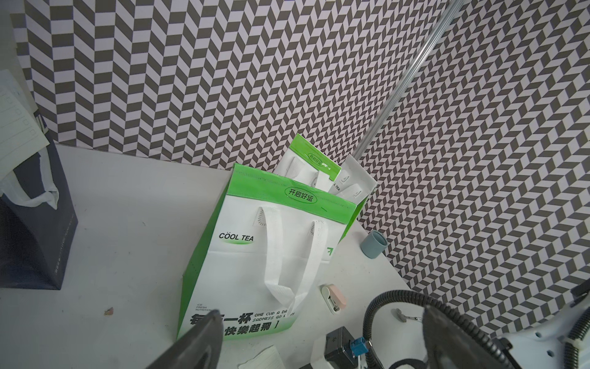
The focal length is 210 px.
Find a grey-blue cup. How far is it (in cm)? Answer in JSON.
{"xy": [373, 244], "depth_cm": 70.6}
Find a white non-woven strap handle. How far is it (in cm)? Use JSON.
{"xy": [289, 299], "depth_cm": 30.4}
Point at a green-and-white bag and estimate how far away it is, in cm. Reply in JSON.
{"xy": [277, 223], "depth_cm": 27.1}
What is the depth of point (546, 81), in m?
0.568
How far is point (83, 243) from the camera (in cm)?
33.4
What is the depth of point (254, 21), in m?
0.486
